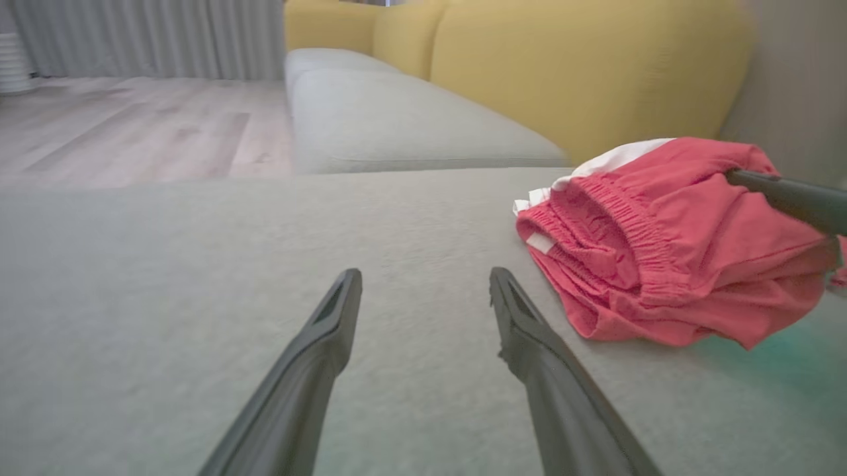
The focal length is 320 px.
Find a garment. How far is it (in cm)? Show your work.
Location: (662, 244)
Edges: (566, 313), (765, 198)
Apparent span = √((765 - 566)² + (313 - 198)²) = 230 px
Actual span ≈ 13.5 cm
Depth = focal length · actual span / apparent span = 320 · 13.5 / 230 = 18.8 cm
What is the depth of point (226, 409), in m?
0.135
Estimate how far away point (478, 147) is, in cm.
62.2
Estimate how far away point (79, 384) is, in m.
0.135
